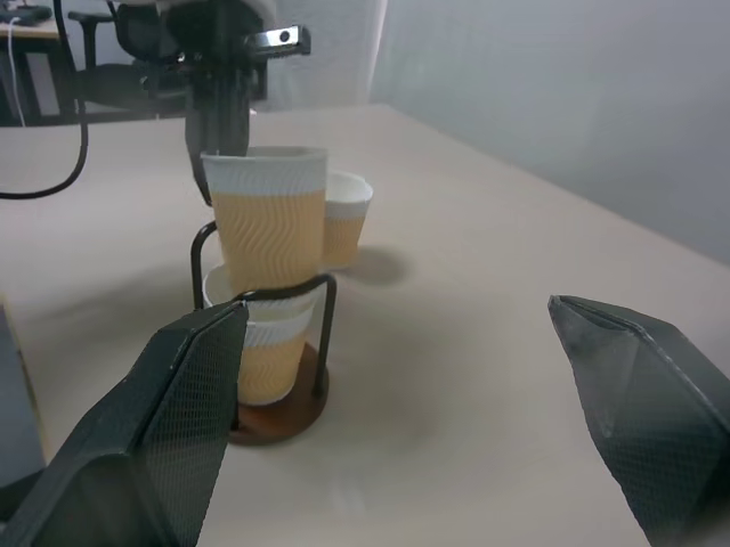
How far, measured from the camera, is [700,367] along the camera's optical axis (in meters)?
0.067

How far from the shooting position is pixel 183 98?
251mm

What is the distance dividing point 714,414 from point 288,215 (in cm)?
20.4

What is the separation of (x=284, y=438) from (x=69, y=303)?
0.231 metres

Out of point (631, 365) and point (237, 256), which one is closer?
point (631, 365)

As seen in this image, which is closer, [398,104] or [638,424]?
[638,424]

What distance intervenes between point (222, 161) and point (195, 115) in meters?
0.046

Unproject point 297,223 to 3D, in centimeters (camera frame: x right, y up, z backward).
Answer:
(-3.3, 2.7, -24.4)

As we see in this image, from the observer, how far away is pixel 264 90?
257 millimetres

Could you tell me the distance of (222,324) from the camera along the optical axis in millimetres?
87

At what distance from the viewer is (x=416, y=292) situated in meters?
0.466

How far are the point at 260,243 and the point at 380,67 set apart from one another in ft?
2.974

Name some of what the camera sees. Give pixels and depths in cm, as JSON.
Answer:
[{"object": "cup already seated", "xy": [270, 352], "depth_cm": 26.7}]

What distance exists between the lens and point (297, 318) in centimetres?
26.2

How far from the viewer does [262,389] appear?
288 mm

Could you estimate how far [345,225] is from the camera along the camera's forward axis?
429 mm

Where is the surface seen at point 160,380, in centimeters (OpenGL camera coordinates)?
(-2.9, -1.6, -6.6)
